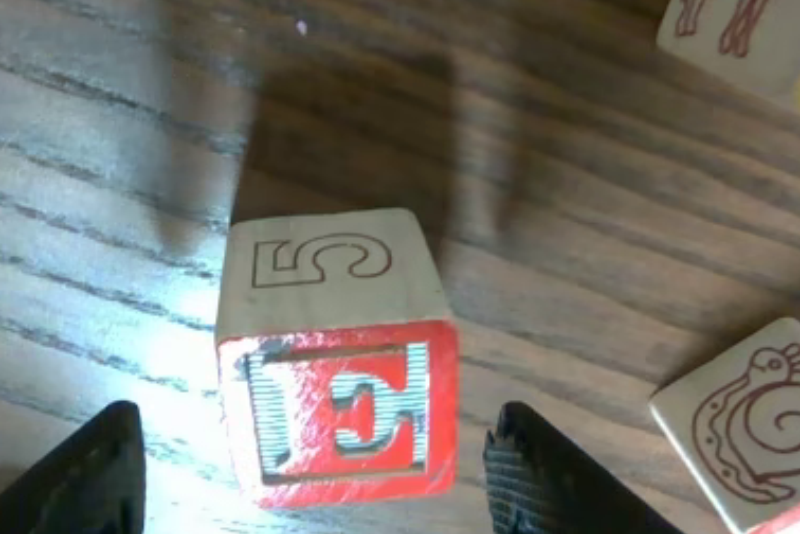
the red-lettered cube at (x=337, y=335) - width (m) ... 0.03
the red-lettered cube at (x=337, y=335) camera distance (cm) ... 8
